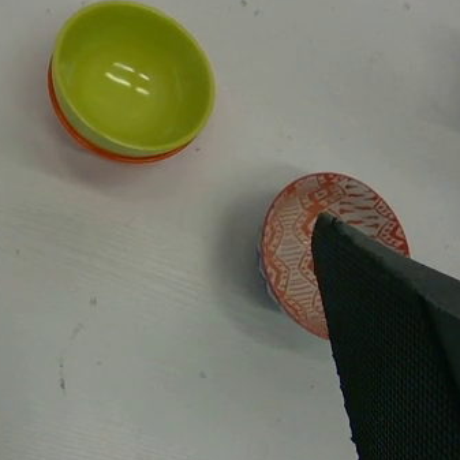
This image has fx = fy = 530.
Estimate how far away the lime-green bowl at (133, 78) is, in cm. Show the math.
Actual size ~ 11.3 cm
Edges: (48, 70), (214, 94)
Size in the image = sqrt((214 - 48)**2 + (94 - 70)**2) = 168 px
Distance = focal length * actual size / size in the image = 530 * 11.3 / 168 = 35.6 cm
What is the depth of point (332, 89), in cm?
47.1
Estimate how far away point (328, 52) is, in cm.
48.2
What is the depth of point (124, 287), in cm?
37.2
